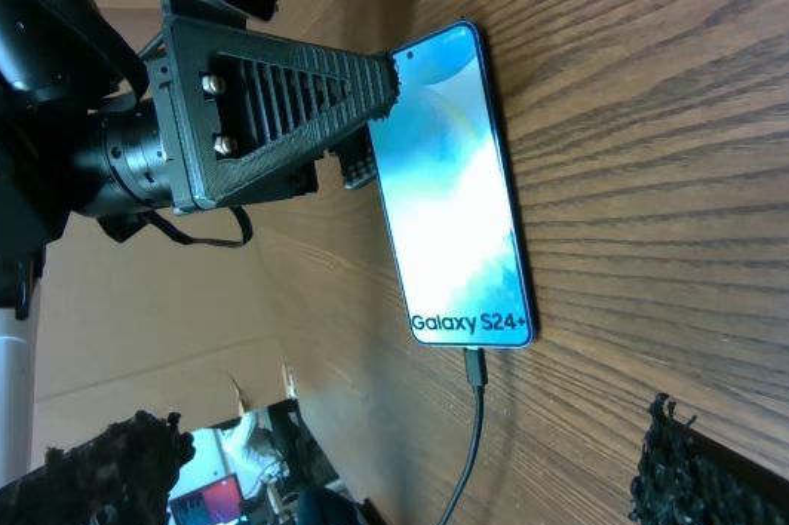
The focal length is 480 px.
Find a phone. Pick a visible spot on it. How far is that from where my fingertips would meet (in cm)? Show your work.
Where the fingertips would meet: pixel (412, 442), depth ≈ 9.5 cm
Phone: pixel (436, 140), depth ≈ 24.6 cm
Ahead = object depth - fingertip depth = 24.6 - 9.5 = 15.1 cm
Right of the fingertips ≈ 1.2 cm
Down from the fingertips ≈ -9.9 cm
Straight-line distance = √(ahead² + right² + down²) = √(15.1² + 1.2² + (-9.9)²) = 18.1 cm
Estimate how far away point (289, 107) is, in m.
0.17
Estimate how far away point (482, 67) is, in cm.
21.8
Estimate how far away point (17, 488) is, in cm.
6.2
